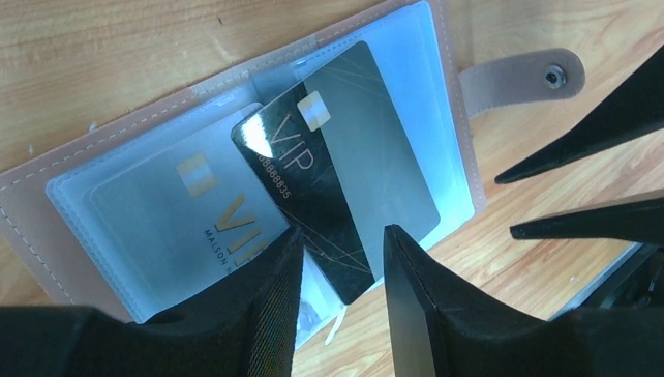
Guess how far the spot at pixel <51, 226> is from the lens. Roughly 12.0 cm.
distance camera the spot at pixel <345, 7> Roughly 15.3 cm.
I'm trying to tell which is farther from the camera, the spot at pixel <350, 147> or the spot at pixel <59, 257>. The spot at pixel <350, 147>.
